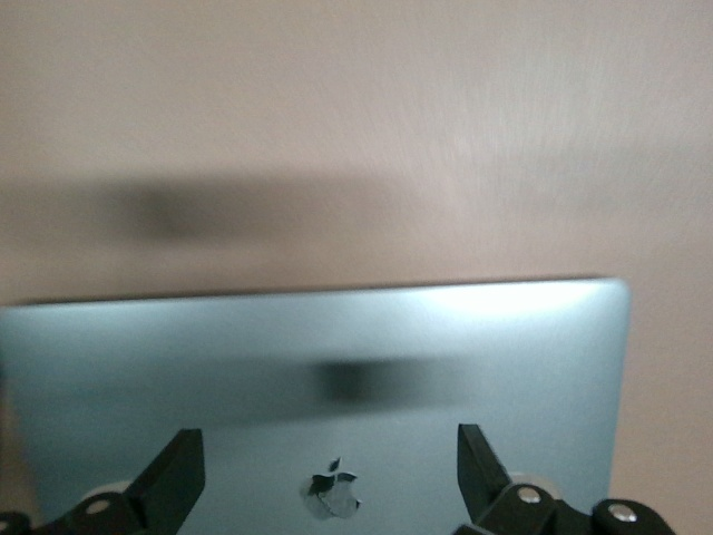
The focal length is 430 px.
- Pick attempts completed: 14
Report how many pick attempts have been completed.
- 14 pick attempts have been completed.
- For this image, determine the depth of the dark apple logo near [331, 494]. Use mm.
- Estimated at 230 millimeters.
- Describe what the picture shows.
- Two black gripper fingers reach in from the bottom of the view in front of a shiny silver device with an Apple logo, against a plain beige surface.
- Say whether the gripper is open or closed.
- The gripper is open.
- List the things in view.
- Silver Apple device, black gripper fingers, beige surface
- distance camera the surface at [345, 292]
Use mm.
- Estimated at 207 millimeters.
